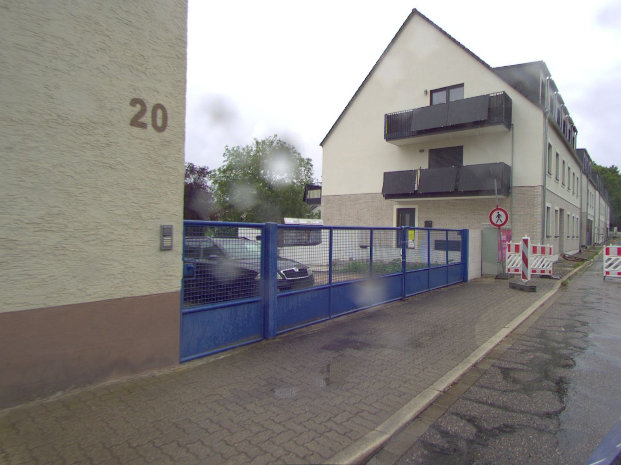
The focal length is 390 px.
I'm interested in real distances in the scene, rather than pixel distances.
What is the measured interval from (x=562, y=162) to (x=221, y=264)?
2164 centimetres

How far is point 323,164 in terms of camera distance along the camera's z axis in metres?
23.8

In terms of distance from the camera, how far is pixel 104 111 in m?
3.49

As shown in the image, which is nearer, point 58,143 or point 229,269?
point 58,143

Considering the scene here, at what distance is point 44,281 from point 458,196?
17197 mm

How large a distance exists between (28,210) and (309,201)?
22.1m

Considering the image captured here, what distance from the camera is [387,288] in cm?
773

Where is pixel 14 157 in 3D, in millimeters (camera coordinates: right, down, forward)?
(-2255, -549, 3015)

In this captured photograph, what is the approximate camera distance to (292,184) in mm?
44430

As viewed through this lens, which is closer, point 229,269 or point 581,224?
point 229,269

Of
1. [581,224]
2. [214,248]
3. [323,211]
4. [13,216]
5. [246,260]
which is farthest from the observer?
[581,224]

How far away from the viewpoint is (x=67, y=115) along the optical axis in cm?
326

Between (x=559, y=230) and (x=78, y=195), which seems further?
(x=559, y=230)

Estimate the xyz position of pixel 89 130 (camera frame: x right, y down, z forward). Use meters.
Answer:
(-1.91, -0.86, 3.40)

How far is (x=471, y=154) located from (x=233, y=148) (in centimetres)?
3464

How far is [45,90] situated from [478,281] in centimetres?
1058

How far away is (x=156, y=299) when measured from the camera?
30.7ft

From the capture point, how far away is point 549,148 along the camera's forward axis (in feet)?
54.8

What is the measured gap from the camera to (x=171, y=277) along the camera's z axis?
9.30m

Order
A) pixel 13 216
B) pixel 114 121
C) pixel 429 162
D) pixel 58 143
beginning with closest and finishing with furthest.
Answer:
pixel 13 216, pixel 58 143, pixel 114 121, pixel 429 162

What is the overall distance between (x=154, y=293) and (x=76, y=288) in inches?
301

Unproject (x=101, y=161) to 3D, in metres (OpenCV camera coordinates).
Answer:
(-1.84, -0.61, 3.47)

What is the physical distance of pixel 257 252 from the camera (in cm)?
494
